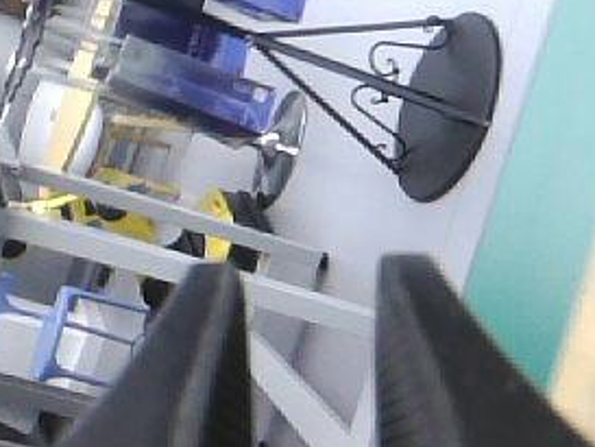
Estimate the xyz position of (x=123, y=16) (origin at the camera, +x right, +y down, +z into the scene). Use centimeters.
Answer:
(-40.7, -47.9, 246.8)

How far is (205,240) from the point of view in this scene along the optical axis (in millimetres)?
3482

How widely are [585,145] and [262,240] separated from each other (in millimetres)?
2533

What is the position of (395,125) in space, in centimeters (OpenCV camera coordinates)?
(27.3, -27.1, 299.0)

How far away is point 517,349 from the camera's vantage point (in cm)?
62.3

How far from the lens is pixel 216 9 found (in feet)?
8.33

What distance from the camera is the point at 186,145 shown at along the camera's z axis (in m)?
4.89

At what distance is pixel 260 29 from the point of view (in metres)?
2.64

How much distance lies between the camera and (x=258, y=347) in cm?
309.9

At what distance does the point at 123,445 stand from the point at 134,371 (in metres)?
0.01

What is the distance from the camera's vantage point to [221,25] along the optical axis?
2.45 m

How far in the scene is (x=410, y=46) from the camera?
116.15 inches

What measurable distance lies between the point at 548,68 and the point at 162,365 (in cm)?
60.9

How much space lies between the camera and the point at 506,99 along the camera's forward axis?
2.51m

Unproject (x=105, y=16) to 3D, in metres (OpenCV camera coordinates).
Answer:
(-0.458, -0.491, 2.528)

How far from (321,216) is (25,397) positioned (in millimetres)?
984
